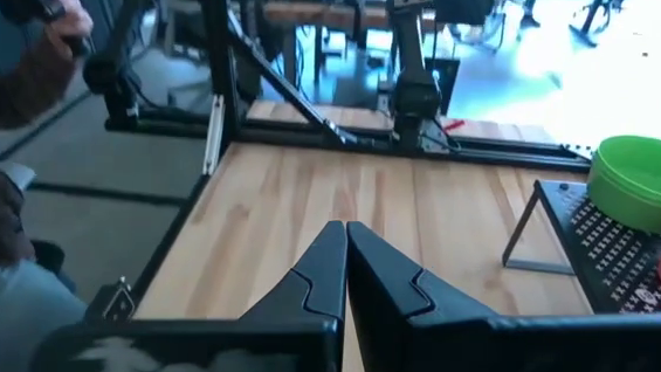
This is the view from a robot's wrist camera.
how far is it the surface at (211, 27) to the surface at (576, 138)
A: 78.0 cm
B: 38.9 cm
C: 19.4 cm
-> A
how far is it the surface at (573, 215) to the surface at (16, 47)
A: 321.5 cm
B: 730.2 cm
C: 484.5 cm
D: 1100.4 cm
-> A
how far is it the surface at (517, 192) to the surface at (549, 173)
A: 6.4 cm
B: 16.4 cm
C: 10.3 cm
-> C
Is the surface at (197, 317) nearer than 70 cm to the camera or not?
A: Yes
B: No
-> A
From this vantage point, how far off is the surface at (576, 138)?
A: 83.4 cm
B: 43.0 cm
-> A
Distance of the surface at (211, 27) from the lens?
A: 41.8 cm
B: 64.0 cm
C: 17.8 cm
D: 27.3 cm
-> B
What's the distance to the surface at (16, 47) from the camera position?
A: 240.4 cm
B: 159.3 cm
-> A
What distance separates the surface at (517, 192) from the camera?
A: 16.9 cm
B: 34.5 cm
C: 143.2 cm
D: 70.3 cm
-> D
